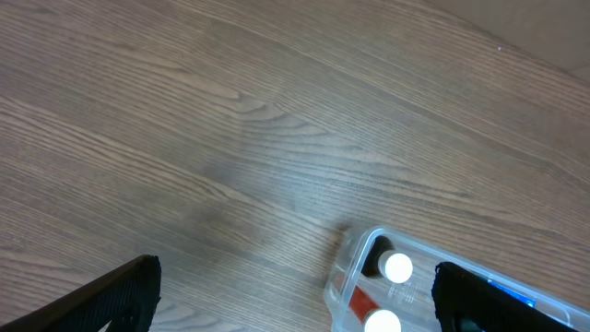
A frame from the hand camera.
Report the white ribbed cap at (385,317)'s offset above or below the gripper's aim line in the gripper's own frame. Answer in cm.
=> down: 17.3
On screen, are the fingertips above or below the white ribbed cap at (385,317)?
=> above
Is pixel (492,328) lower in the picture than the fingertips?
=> yes
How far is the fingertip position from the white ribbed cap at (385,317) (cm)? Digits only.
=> 22.3
